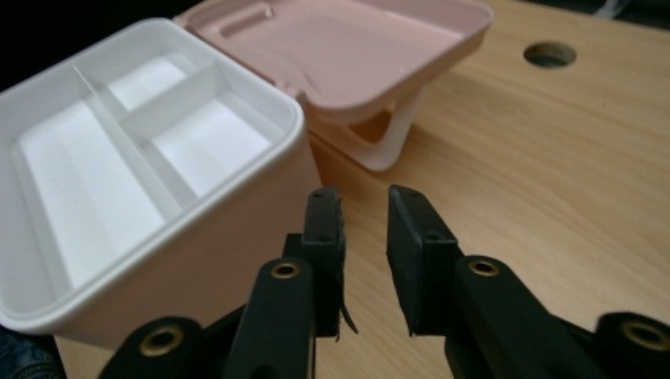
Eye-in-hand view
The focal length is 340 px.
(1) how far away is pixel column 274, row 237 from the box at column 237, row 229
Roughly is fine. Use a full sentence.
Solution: Taking depth into account, the box at column 237, row 229 and pixel column 274, row 237 are 3 cm apart.
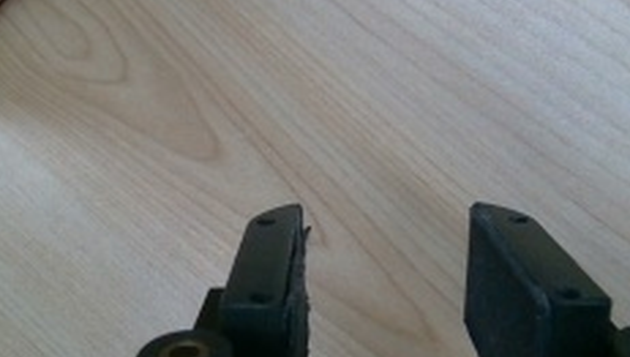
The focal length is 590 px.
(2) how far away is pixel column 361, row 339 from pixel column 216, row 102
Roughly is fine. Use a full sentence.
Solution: Taking depth into account, pixel column 216, row 102 and pixel column 361, row 339 are 8 cm apart.
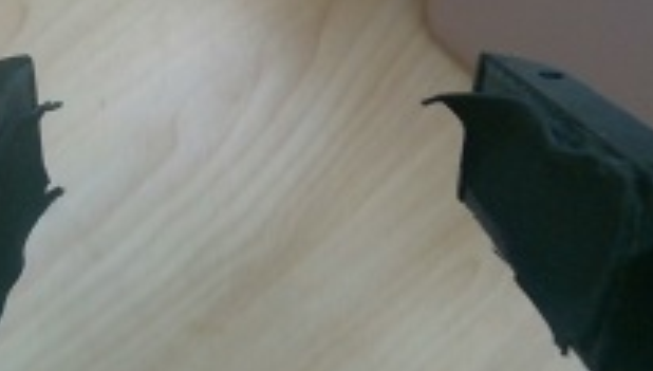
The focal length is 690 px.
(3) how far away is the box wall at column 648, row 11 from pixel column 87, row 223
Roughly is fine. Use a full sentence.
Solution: Taking depth into account, pixel column 87, row 223 and the box wall at column 648, row 11 are 22 cm apart.
